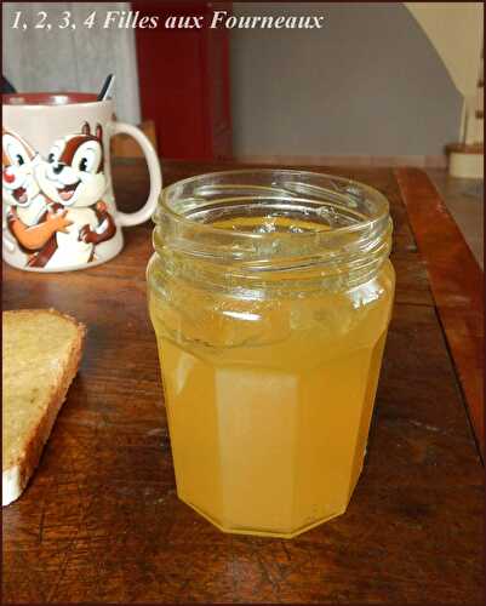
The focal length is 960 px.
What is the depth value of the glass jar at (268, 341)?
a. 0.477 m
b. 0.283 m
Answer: b.
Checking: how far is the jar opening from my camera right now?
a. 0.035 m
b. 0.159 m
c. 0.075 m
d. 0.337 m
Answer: d.
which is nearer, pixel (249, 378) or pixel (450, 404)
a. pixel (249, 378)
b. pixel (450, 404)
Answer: a.
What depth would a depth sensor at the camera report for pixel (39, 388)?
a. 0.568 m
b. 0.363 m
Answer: b.
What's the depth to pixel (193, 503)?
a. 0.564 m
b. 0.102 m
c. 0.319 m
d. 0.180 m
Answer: c.
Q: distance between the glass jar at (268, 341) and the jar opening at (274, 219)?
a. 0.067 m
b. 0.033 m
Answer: a.
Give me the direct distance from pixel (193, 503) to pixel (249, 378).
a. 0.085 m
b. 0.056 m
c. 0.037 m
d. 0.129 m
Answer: b.
